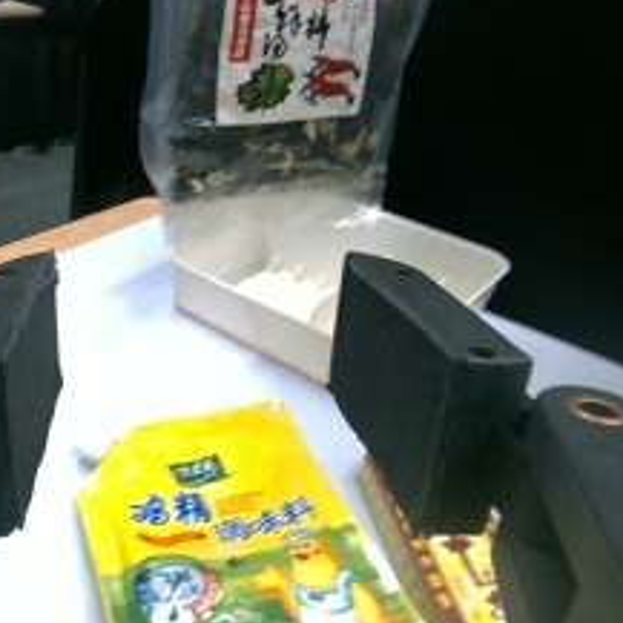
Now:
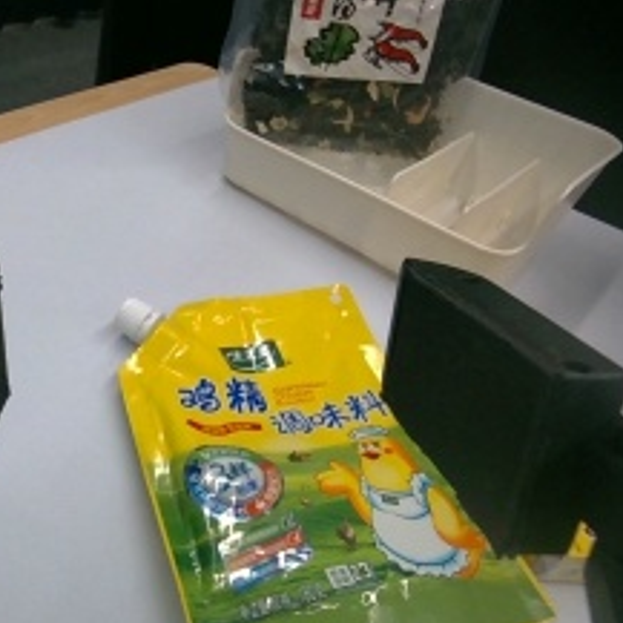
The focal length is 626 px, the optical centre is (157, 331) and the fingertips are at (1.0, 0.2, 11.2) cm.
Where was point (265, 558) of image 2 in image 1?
out of view
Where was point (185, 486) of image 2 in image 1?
[134, 595]
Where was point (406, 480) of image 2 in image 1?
[332, 578]
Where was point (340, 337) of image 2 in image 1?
[277, 448]
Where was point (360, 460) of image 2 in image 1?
[291, 562]
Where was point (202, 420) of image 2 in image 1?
[151, 533]
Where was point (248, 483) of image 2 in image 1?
[190, 589]
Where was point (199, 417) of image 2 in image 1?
[149, 530]
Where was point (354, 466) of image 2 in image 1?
[286, 568]
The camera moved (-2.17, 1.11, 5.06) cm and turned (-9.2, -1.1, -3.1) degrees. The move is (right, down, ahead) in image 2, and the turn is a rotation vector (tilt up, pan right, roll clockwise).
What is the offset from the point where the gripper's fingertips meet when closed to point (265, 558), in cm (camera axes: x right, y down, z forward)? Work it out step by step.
In image 1: out of view, so can't triangulate
Depth by eye ~ 23.7 cm
Right of the camera = (x - centre x) * depth / focal length = (265 - 157) * 23.7 / 626 = 4.1 cm
Down from the camera = (y - centre y) * depth / focal length = (558 - 331) * 23.7 / 626 = 8.6 cm
From the fingertips = (right, down, depth) - fingertips = (4.1, 8.6, 23.7) - (1.0, 0.2, 11.2) = (3.1, 8.4, 12.5) cm
Between the fingers? no
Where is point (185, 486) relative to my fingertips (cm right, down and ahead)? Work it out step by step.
In image 1: (134, 595)
Lens distortion: small
Without the rotation = (134, 595) rotated by (9.2, 1.1, 3.1) degrees = (136, 482)
Shift in x = 136 - 185 = -49 px
Pixels from centre = 136 - 157 = -21 px
Depth = (focal length * move right - pixels from centre * move ahead) / shift = (626 * (-2.17) - (-21) * 5.06) / (-49) = (-1358.42 - (-106.26)) / (-49) = -1252.16 / (-49) = 25.6 cm
Right of the camera = (x - centre x) * depth / focal length = (185 - 157) * 25.6 / 626 = 1.1 cm
Down from the camera = (y - centre y) * depth / focal length = (486 - 331) * 25.6 / 626 = 6.3 cm
From the fingertips = (right, down, depth) - fingertips = (1.1, 6.3, 25.6) - (1.0, 0.2, 11.2) = (0.1, 6.1, 14.4) cm
Between the fingers? no
